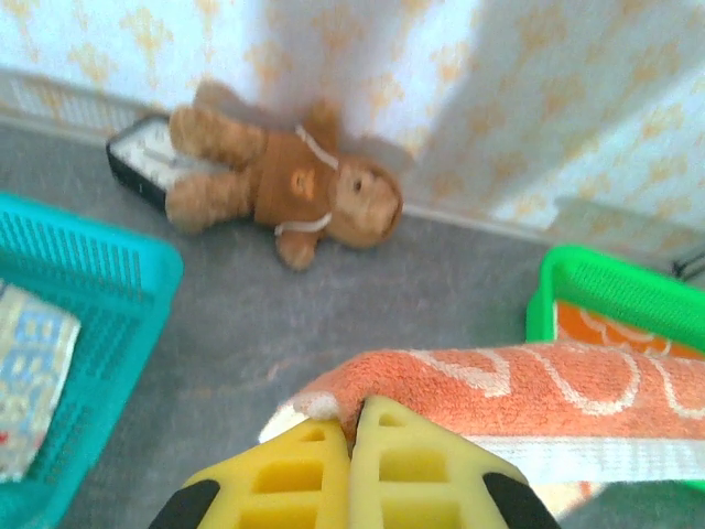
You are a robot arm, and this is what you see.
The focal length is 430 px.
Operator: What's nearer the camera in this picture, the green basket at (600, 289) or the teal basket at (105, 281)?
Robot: the teal basket
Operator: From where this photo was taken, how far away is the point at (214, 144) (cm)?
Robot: 51.9 cm
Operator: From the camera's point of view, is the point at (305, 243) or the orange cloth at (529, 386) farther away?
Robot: the point at (305, 243)
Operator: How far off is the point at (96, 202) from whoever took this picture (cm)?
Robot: 54.7 cm
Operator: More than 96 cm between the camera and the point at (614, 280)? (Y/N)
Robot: N
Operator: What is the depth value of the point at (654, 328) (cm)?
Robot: 62.5 cm
